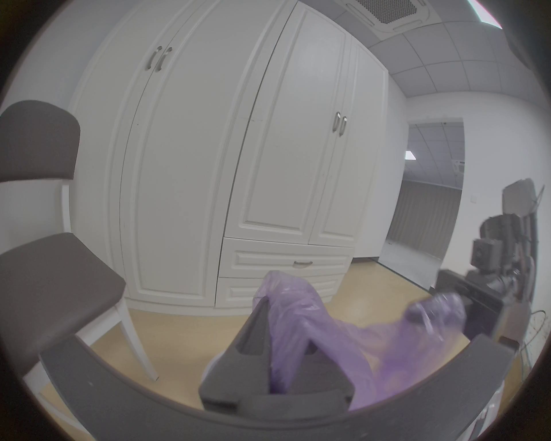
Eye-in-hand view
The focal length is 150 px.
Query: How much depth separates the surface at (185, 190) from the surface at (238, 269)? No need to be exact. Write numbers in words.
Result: Sixteen centimetres.
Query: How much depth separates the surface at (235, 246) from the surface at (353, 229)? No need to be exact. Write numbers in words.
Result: Twenty-five centimetres.
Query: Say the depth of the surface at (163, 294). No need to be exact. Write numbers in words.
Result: Fifty-one centimetres.
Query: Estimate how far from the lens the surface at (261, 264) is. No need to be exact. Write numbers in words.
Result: Sixty-four centimetres.
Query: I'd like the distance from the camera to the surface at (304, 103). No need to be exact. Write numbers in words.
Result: Fifty-one centimetres.
